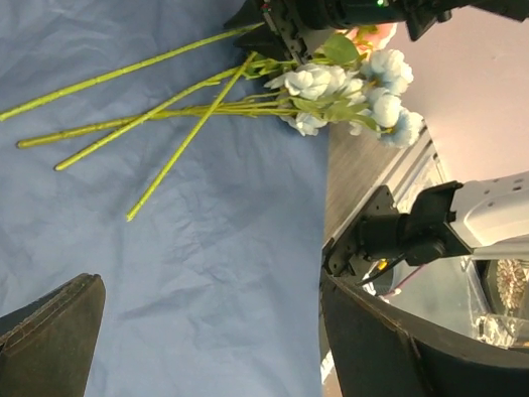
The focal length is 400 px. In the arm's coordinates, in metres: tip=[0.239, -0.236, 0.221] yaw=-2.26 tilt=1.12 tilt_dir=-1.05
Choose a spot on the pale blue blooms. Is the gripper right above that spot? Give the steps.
Pale blue blooms: pixel (341, 89)
Spot straight below the gripper: (59, 279)
Offset right in the image ≈ 0.298 m
Offset up in the image ≈ 0.226 m
Image right, in the arm's axes = (cos(yaw), sin(yaw)) = (cos(-2.26), sin(-2.26)) = (-0.636, -0.772)
Image up, in the arm's axes = (-sin(yaw), cos(yaw)) = (0.772, -0.636)
Move = offset right × image right + offset up × image up = 0.298 × (-0.636, -0.772) + 0.226 × (0.772, -0.636) = (-0.015, -0.374) m
Goal = tip + move = (0.239, -0.236) + (-0.015, -0.374) = (0.224, -0.610) m
Length of the move = √((-0.015)² + (-0.374)²) = 0.374 m
Lined up (within 0.02 m)? 0.374 ≥ 0.02, so no
